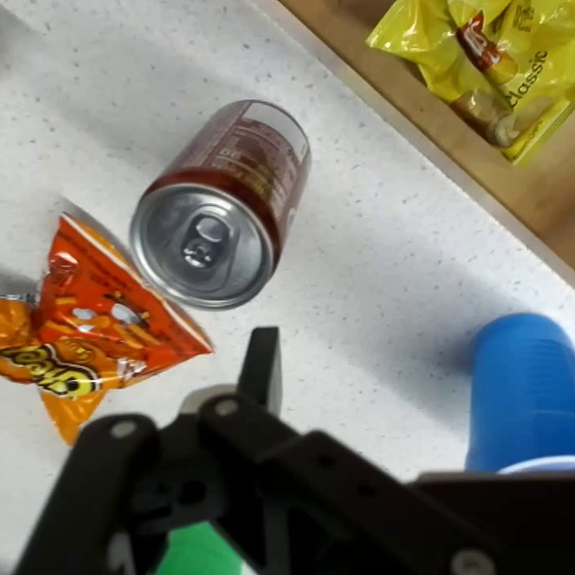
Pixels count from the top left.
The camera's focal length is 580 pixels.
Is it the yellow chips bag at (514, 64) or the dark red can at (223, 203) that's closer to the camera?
the dark red can
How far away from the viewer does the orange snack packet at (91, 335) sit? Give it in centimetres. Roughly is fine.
32cm
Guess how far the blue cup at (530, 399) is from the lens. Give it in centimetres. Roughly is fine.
28cm
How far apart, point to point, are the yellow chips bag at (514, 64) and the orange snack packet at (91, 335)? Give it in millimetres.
294mm
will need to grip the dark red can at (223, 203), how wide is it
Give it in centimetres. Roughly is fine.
5cm
